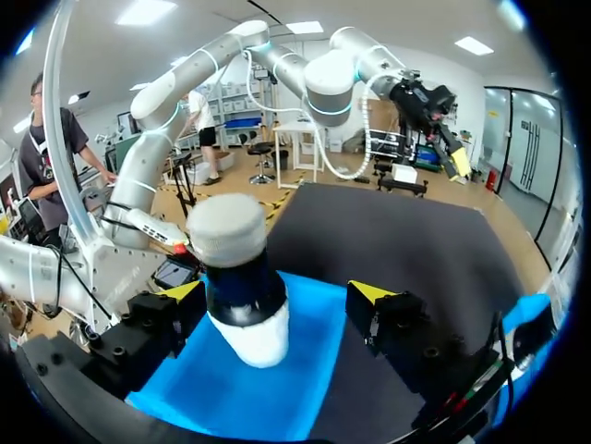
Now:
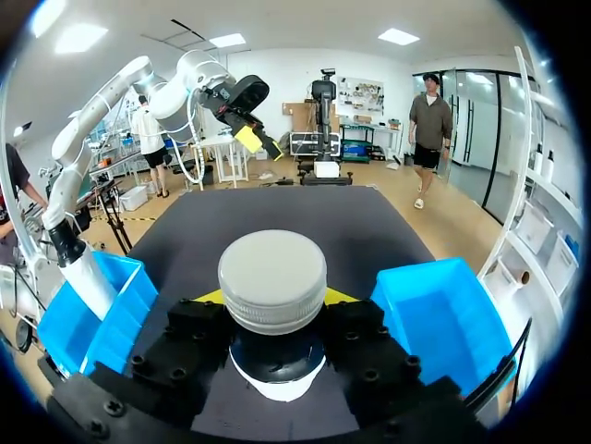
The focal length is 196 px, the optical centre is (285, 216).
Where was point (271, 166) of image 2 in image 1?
[346, 160]
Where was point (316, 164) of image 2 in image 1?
[395, 166]
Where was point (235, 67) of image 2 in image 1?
[311, 55]
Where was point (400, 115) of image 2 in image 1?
[471, 127]
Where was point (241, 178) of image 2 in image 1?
[317, 169]
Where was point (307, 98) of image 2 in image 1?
hidden
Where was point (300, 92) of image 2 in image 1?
hidden
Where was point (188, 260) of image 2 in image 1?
[355, 274]
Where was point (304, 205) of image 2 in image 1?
[440, 223]
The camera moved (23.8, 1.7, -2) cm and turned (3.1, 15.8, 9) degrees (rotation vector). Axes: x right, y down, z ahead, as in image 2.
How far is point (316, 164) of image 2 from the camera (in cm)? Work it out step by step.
Same point in image 1: (395, 166)
Lens distortion: too large to triangulate
Depth by eye: about 241.4 cm
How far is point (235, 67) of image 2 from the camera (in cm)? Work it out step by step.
Same point in image 1: (311, 55)
Lens distortion: too large to triangulate
Depth by eye: about 322.1 cm
